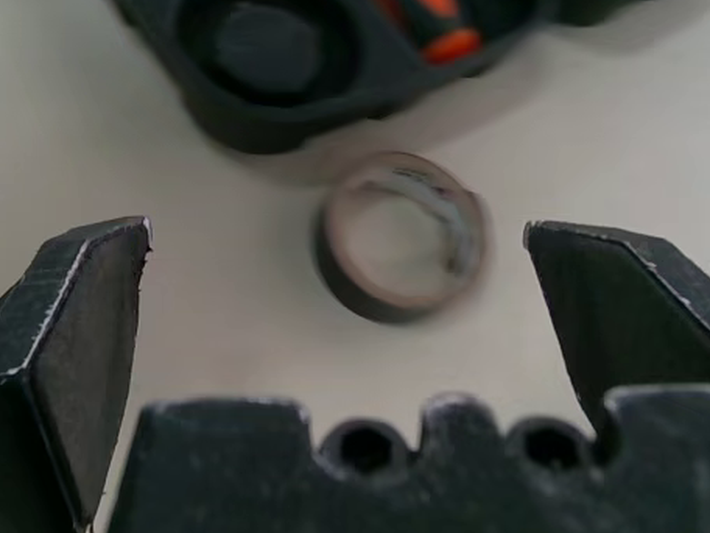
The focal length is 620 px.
**Question:** From what you can see, is the dark tape roll too wide to fit between fingers opened to 0.08 m? Yes or no?
**Answer:** no

**Question:** Work out the camera-relative left/right, up/down and forward/back move that takes the dark tape roll at column 404, row 175 to the spot where the black plastic tool case at column 365, row 70 is. Measure in metres. Positive means left and up and forward.
**Answer:** (0.013, 0.033, -0.002)

